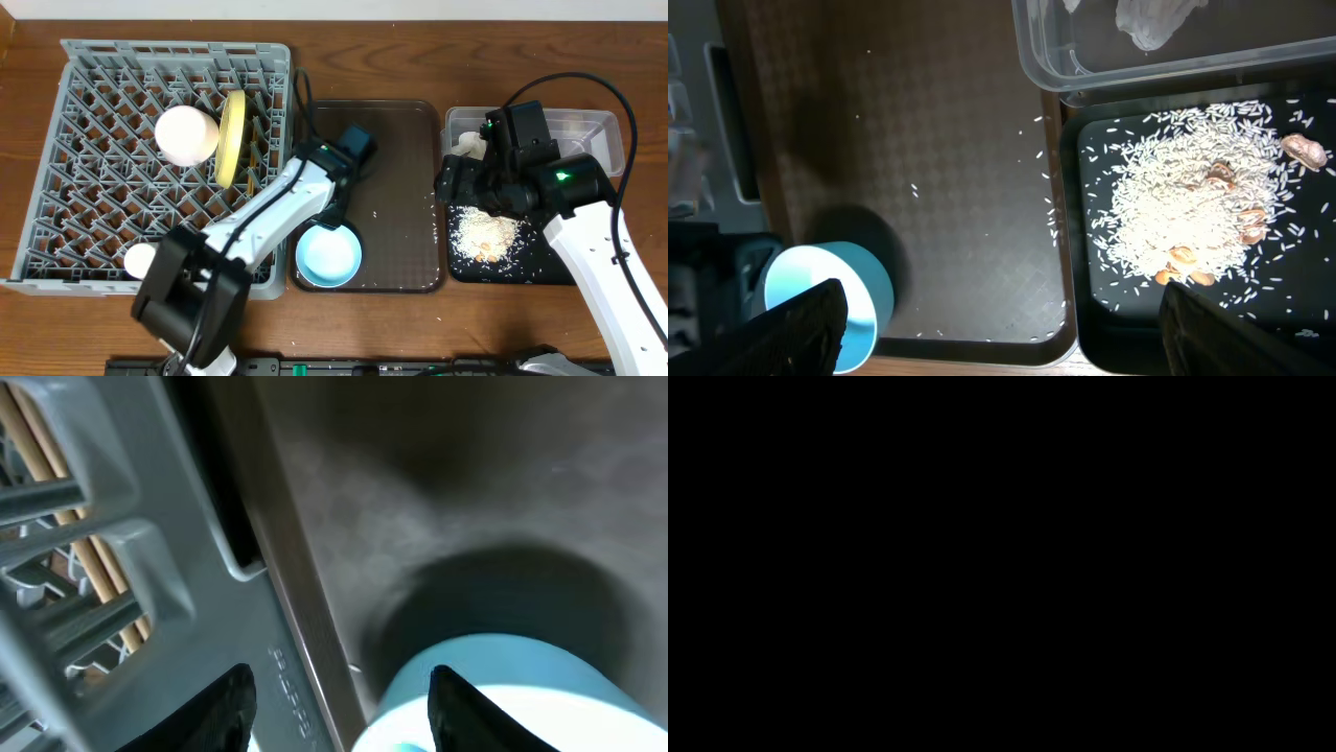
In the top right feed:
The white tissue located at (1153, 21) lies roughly 21.1 cm from the fingertips.
